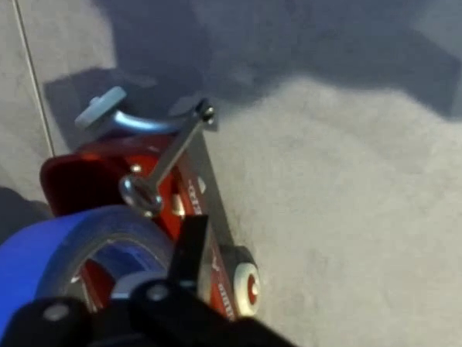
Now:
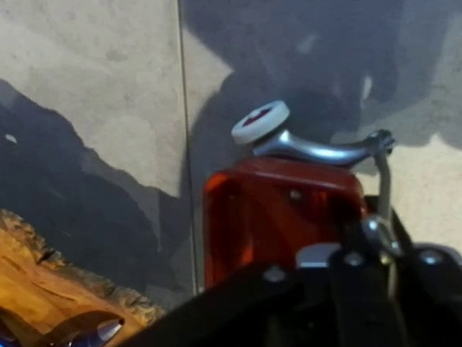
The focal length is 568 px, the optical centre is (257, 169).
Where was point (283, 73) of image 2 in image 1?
[121, 68]
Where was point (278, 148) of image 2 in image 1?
[115, 128]
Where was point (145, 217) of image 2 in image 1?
hidden
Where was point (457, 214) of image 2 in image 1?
[296, 182]
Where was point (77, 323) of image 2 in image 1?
out of view
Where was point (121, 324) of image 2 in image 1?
hidden
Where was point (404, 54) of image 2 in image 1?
[218, 39]
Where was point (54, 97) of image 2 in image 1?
out of view
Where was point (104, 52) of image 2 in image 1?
out of view
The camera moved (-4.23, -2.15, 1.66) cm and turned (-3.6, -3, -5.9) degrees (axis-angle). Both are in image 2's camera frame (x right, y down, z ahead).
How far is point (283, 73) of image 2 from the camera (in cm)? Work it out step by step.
Match in image 1: (121, 68)
Lens distortion: small
Corrected for the turn = (121, 68) rotated by (3.6, 3, 5.9) degrees = (163, 20)
Disparity in x = 163 − 283 = -120 px
Pixels from centre = 163 − 257 = -94 px
Depth = (focal length × move right − pixels from centre × move ahead) / disparity = (568 × (-4.23) − (-94) × 1.66) / (-120) = (-2402.64 − (-156.04)) / (-120) = -2246.6 / (-120) = 18.7 cm
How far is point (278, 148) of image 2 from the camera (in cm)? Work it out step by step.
Match in image 1: (115, 128)
Lens distortion: small
Corrected for the turn = (115, 128) rotated by (3.6, 3, 5.9) degrees = (152, 80)
Disparity in x = 152 − 278 = -126 px
Pixels from centre = 152 − 257 = -105 px
Depth = (focal length × move right − pixels from centre × move ahead) / disparity = (568 × (-4.23) − (-105) × 1.66) / (-126) = (-2402.64 − (-174.3)) / (-126) = -2228.34 / (-126) = 17.7 cm
